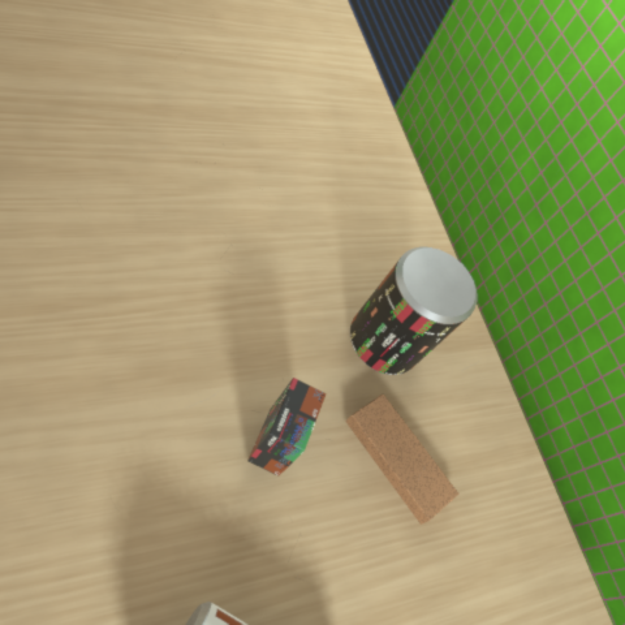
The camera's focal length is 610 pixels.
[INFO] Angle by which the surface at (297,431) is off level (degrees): 0 deg
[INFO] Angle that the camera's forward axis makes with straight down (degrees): 35 deg
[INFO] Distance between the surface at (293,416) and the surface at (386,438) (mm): 112 mm
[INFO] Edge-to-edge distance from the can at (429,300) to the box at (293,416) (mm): 89 mm
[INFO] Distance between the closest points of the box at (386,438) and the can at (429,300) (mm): 26 mm
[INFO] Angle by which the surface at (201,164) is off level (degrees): 0 deg
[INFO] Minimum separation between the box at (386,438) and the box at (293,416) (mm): 42 mm
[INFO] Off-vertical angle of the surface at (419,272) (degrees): 90 deg
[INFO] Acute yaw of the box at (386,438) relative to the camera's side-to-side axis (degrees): 52 deg
